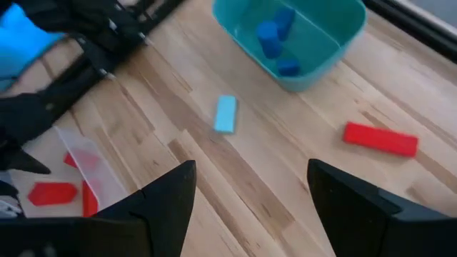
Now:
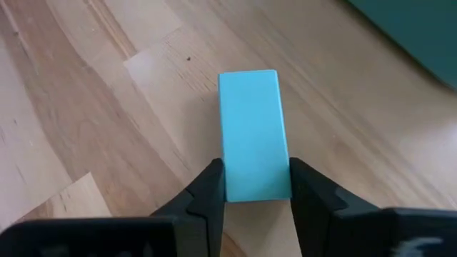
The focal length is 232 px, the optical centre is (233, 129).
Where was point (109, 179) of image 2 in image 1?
[193, 132]
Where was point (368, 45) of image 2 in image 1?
[264, 82]
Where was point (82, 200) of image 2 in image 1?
[187, 139]
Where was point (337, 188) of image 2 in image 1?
on the gripper
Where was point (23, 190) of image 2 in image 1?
[171, 138]
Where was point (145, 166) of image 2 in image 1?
[202, 128]
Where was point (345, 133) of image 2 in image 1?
[256, 111]
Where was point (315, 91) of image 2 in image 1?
[248, 100]
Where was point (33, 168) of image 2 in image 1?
[172, 133]
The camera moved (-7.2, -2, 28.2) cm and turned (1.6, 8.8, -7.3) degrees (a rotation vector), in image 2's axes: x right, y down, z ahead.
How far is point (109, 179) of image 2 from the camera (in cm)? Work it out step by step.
In image 1: (193, 132)
Lens distortion: small
Without the rotation = (193, 132) rotated by (-1.6, -8.8, 7.3) degrees = (155, 131)
Shift in y = 131 - 179 = -48 px
Pixels from centre = 131 - 129 = 2 px
Depth = (focal length * move down - pixels from centre * move ahead) / shift = (232 * (-2) - 2 * 28.2) / (-48) = (-464 - 56.4) / (-48) = -520.4 / (-48) = 10.8 cm
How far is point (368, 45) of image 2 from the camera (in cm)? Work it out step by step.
In image 1: (264, 82)
Lens distortion: small
Without the rotation = (264, 82) rotated by (-1.6, -8.8, 7.3) degrees = (233, 91)
Shift in x = 233 - 368 = -135 px
Pixels from centre = 233 - 233 = 0 px
Depth = (focal length * move right - pixels from centre * move ahead) / shift = (232 * (-7.2) - 0 * 28.2) / (-135) = (-1670.4 - 0) / (-135) = -1670.4 / (-135) = 12.4 cm
